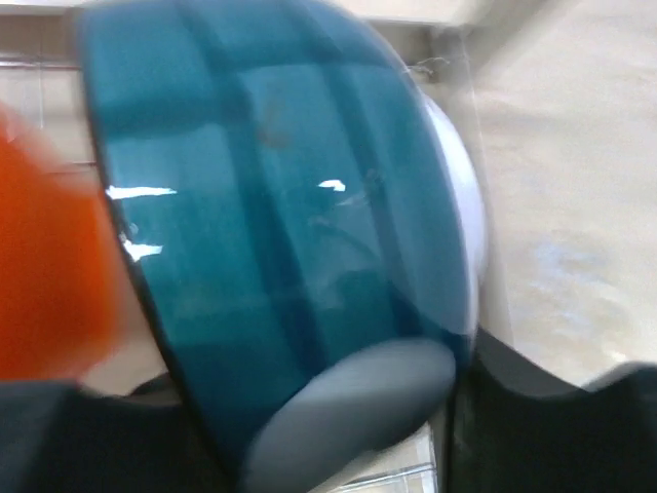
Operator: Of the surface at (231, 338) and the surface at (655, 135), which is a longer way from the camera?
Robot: I'd go with the surface at (655, 135).
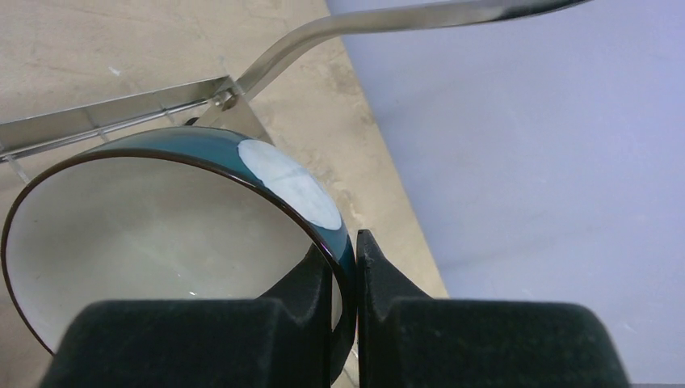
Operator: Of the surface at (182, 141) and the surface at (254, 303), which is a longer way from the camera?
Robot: I'd go with the surface at (182, 141).
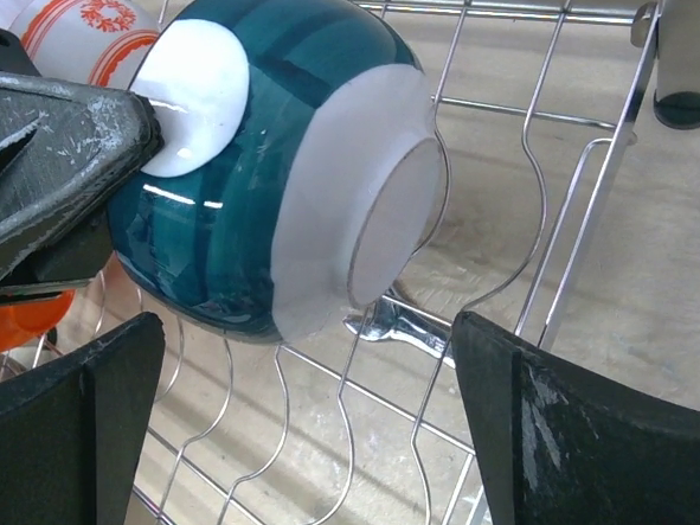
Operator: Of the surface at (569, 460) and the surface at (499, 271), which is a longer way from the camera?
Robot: I'd go with the surface at (499, 271).
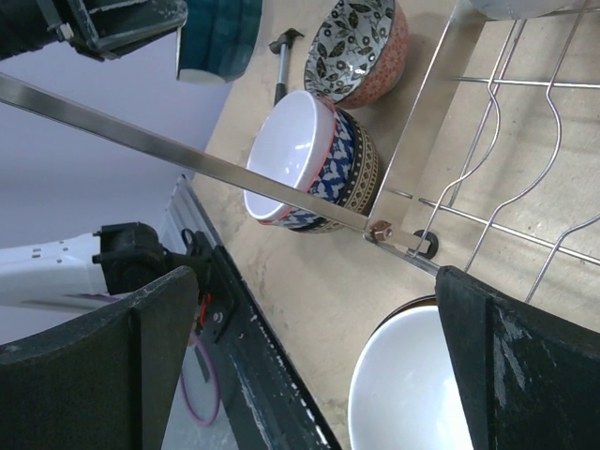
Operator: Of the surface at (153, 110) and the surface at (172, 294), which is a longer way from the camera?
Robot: I'd go with the surface at (153, 110).
